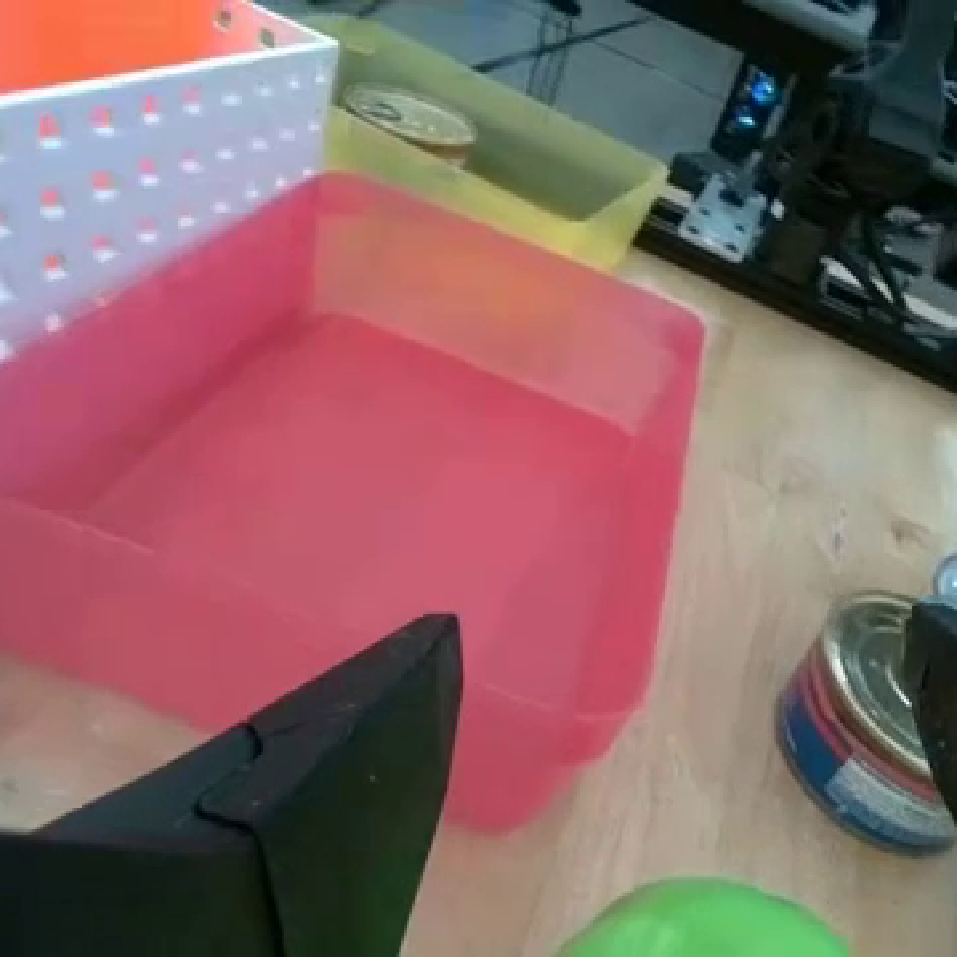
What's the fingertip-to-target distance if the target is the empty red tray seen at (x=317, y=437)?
About 0.271 metres from the empty red tray seen at (x=317, y=437).
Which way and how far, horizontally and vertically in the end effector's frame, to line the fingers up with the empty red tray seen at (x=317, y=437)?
Aligning the claw with the empty red tray seen at (x=317, y=437) in the gripper's frame takes 0.125 metres left and 0.044 metres down.
